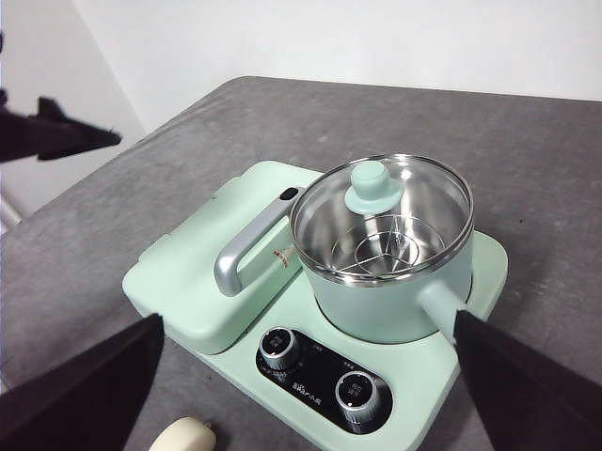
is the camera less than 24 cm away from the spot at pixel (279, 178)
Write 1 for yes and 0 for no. 0
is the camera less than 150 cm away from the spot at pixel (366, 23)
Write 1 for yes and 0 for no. 1
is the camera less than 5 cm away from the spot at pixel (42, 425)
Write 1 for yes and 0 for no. 0
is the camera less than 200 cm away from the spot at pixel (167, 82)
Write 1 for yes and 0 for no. 1
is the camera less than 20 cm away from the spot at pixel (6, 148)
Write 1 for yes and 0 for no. 0
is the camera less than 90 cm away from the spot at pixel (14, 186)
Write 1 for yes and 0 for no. 0
